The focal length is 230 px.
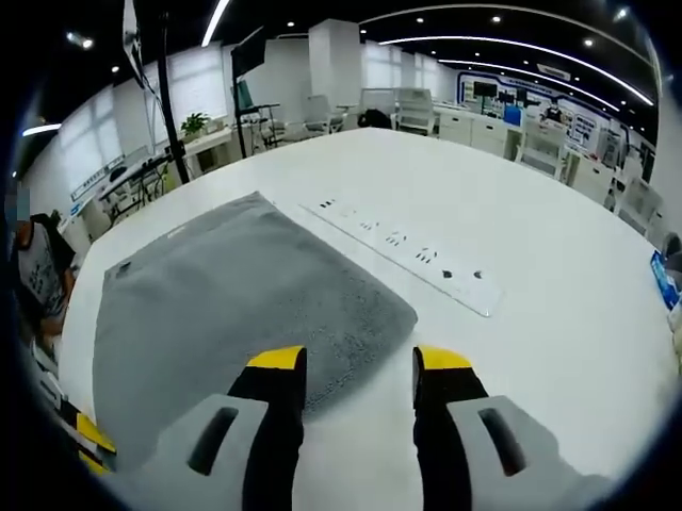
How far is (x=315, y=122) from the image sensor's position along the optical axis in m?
2.709

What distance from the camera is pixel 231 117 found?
3.301 metres

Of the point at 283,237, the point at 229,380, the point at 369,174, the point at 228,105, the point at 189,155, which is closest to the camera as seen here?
the point at 229,380

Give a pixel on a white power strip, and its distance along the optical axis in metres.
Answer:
(410, 250), 0.237 metres

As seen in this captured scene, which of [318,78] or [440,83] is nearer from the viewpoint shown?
[318,78]

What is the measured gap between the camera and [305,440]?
0.100 m

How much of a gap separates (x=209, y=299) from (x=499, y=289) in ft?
0.953

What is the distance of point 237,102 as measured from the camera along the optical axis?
4.216ft

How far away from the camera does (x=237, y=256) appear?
0.245m

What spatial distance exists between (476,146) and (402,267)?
2.343m

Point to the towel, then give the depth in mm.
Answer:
(224, 298), 194 mm

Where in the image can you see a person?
[37, 266]

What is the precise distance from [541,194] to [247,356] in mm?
583

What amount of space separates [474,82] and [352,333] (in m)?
5.985

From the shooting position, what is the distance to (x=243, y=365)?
142 mm

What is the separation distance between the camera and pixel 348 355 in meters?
0.150

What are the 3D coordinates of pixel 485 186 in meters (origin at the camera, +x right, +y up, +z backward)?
(0.254, 0.121, -0.370)

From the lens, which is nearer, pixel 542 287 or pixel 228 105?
pixel 542 287

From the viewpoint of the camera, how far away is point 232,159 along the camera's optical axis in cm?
243.0

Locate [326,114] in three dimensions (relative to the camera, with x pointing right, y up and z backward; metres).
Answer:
(-0.379, 1.910, -2.768)
